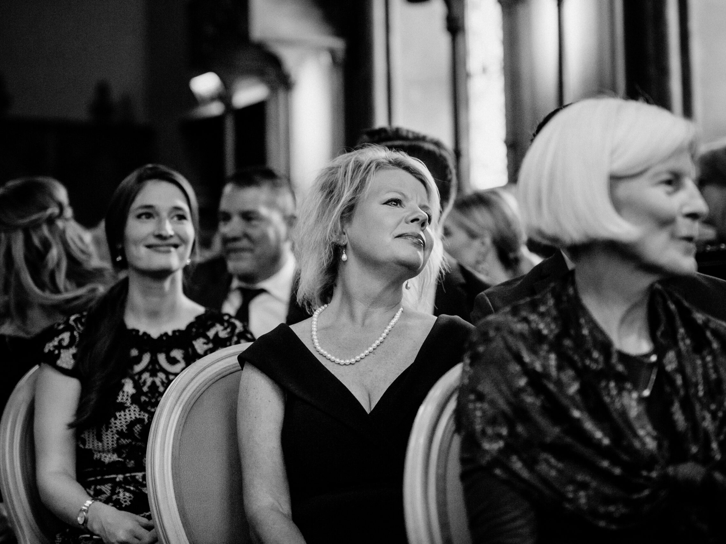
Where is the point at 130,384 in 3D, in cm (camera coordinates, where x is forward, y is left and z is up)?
(253, 62, -30)

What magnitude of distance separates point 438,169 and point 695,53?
6.10 ft

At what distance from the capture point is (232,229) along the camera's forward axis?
13.6 ft

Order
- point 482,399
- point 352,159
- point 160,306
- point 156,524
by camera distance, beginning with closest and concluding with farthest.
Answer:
point 482,399, point 156,524, point 352,159, point 160,306

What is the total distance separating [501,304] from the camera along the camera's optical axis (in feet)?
6.49

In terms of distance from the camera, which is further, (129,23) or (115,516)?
(129,23)

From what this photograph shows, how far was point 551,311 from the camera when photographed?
60.5 inches

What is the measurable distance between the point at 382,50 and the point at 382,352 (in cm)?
479

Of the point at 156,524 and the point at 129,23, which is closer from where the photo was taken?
the point at 156,524

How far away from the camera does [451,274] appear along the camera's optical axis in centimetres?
265

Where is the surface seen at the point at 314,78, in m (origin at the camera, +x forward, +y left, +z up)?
(7.55, 0.38, 1.54)

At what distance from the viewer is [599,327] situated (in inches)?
59.5

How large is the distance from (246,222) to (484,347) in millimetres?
2745

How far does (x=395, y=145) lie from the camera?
284 centimetres

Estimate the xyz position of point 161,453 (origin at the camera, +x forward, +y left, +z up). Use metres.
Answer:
(1.95, 0.41, -0.37)

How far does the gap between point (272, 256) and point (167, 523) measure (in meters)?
2.31

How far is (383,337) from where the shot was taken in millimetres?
2115

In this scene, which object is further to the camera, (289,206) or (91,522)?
(289,206)

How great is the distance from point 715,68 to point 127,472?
3121mm

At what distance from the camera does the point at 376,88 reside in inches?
258

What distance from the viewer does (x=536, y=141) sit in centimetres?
154

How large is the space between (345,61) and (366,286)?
505cm

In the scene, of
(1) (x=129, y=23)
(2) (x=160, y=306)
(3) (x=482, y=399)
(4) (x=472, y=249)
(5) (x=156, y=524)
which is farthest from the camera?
(1) (x=129, y=23)
